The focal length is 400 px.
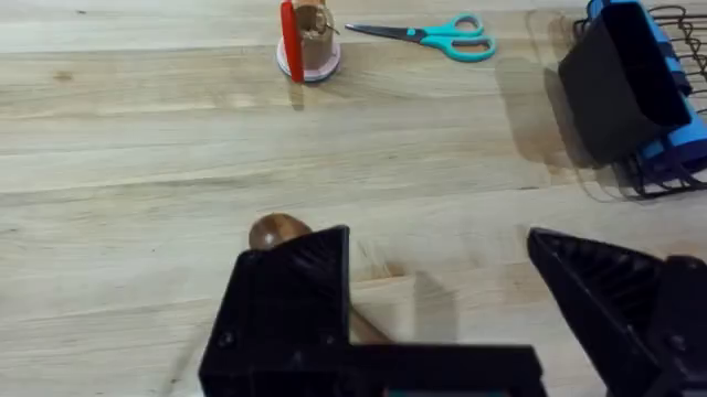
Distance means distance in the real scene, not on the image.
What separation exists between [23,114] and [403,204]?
18.05 inches

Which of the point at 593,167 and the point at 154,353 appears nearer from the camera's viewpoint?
the point at 154,353

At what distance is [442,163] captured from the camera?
507mm

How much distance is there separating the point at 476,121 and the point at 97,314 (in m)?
0.494

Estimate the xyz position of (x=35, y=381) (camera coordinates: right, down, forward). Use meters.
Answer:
(-0.303, 0.172, 0.388)

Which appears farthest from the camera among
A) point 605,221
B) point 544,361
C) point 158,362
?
point 605,221

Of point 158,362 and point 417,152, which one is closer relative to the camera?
point 158,362

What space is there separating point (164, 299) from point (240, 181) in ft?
0.496

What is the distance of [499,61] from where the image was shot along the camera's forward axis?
22.30 inches

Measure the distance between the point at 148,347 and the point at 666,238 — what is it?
2.035 ft

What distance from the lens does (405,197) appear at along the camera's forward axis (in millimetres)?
487

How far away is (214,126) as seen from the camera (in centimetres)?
49.0

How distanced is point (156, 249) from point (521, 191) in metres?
0.437

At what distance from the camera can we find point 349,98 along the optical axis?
522 mm

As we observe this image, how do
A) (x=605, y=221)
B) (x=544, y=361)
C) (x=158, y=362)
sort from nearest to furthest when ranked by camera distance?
(x=158, y=362), (x=544, y=361), (x=605, y=221)

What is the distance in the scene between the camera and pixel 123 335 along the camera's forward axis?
1.338 ft

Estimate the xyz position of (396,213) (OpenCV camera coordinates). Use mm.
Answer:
(54, 13, 480)

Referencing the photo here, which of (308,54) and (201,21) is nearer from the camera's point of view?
(308,54)

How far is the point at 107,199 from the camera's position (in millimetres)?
449

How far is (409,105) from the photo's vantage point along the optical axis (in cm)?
52.8

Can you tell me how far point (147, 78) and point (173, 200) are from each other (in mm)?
166

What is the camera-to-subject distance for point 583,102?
0.489 meters

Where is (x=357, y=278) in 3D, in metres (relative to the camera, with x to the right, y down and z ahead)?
(0.008, 0.085, 0.451)
